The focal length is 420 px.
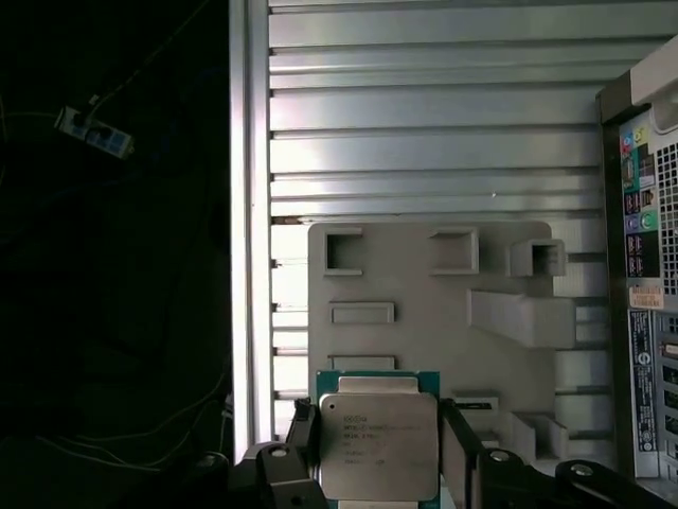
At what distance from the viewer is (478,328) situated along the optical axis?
1.216ft

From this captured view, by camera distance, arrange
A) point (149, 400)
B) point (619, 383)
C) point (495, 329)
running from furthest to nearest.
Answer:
point (149, 400) → point (619, 383) → point (495, 329)

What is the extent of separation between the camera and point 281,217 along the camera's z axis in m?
0.388

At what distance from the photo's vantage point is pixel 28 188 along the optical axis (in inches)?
48.08

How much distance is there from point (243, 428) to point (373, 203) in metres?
0.237

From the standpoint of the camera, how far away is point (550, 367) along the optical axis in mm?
369

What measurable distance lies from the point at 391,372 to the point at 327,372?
0.025 meters

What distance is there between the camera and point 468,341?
0.371m

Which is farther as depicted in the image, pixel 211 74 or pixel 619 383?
pixel 211 74

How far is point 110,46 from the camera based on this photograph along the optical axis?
1.229 metres

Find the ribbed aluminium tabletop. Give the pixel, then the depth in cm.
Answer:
(424, 118), 38.4 cm

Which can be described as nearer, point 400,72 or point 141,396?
point 400,72

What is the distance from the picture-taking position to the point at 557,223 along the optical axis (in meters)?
0.378

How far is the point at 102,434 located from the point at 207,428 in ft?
1.031

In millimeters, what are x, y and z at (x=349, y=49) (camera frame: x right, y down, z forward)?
(11, -198, 389)

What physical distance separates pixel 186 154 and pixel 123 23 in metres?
0.441

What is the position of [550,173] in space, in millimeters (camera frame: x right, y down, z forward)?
(194, -81, 380)

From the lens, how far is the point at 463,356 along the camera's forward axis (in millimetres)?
371
